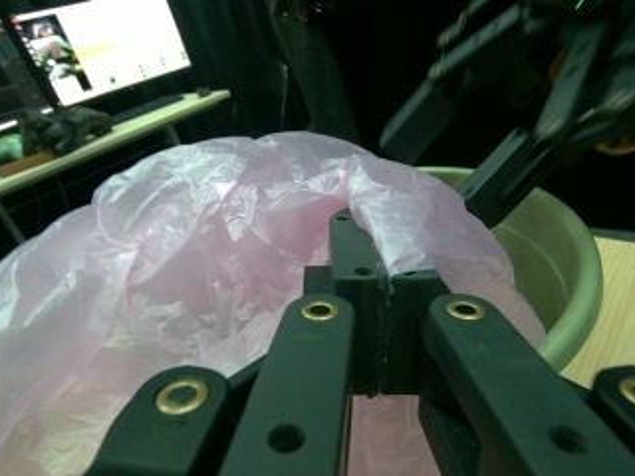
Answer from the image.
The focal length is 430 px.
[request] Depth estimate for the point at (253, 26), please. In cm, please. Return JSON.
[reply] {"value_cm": 222.5}
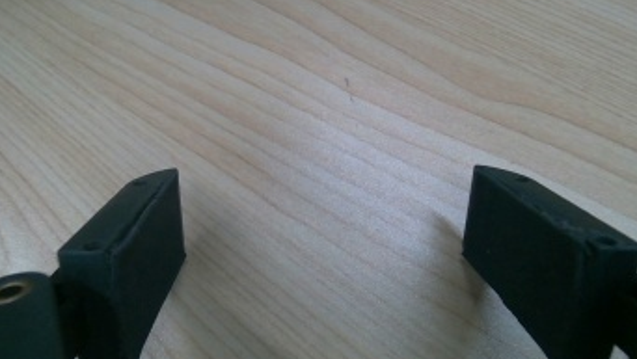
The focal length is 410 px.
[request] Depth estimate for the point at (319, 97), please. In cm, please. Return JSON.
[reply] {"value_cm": 12.7}
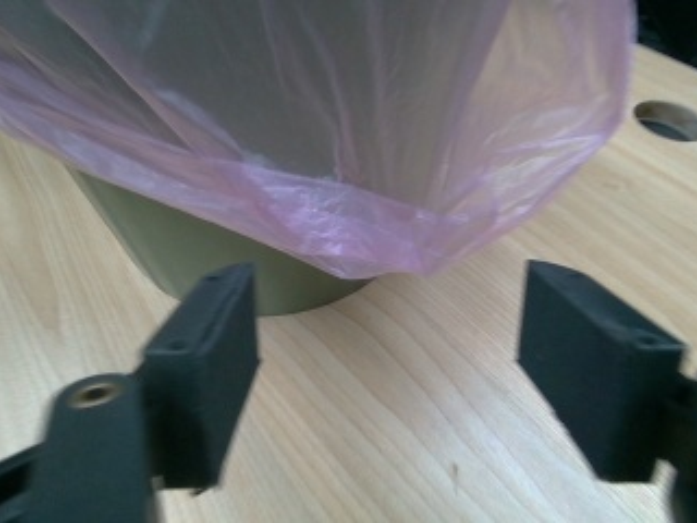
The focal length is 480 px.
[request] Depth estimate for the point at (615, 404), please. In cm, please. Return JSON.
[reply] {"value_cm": 7.2}
